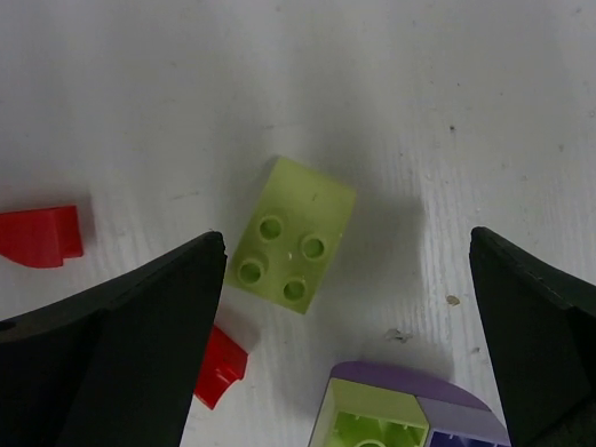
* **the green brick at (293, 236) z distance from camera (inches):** 6
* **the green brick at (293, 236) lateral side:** left
